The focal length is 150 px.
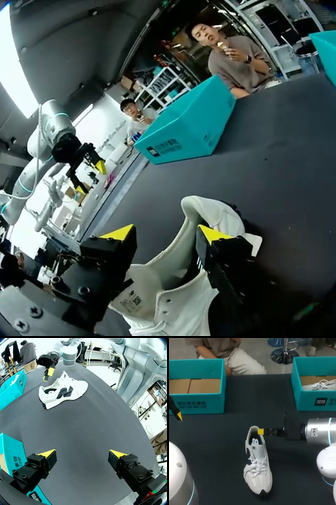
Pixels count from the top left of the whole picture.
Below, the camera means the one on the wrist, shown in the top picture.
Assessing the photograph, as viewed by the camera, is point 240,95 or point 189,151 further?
point 240,95

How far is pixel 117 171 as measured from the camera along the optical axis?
1548 millimetres

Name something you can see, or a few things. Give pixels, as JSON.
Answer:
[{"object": "sneaker", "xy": [205, 280]}]

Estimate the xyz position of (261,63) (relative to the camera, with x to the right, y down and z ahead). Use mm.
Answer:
(659, -747, 682)

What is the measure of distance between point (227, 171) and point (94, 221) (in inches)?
40.13

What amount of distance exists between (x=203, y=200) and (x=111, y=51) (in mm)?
4639

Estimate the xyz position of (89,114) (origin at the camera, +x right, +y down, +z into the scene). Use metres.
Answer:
(-2.595, -1.807, 4.189)

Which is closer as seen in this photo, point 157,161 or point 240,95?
point 157,161

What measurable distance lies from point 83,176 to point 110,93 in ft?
9.902

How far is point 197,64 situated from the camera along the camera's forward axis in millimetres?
3138

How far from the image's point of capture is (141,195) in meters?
0.591

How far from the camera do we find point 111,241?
7.8 cm

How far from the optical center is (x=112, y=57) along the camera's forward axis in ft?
10.453

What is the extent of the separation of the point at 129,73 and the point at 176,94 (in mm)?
1904

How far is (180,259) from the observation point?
0.171m

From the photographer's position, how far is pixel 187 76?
2976 millimetres

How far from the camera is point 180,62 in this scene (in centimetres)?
275.8

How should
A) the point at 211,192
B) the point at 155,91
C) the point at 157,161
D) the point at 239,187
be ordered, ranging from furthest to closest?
the point at 155,91, the point at 157,161, the point at 211,192, the point at 239,187
